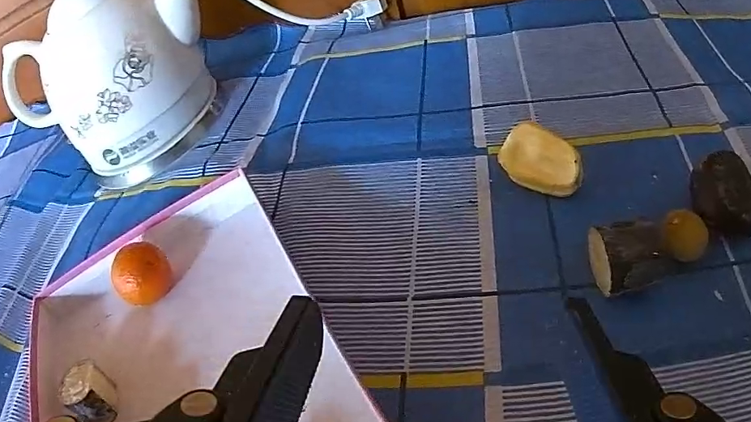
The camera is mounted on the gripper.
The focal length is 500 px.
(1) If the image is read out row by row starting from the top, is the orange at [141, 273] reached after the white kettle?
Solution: Yes
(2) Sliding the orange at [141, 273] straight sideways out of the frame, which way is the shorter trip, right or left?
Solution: Left
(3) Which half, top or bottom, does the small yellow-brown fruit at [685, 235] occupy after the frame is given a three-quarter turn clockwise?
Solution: Top
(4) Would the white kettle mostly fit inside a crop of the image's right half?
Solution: No
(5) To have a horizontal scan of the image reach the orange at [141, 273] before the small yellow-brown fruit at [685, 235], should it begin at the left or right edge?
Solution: Left
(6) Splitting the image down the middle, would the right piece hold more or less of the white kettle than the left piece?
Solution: Less
